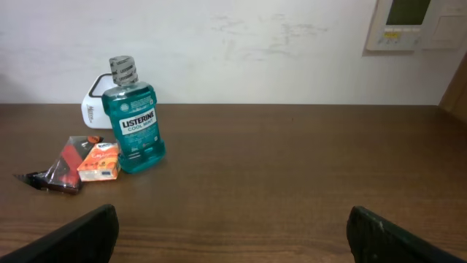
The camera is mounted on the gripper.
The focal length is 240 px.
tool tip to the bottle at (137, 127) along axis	250mm
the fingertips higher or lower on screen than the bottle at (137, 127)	lower
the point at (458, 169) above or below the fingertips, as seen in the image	above
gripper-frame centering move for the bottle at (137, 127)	left: 142mm / down: 71mm
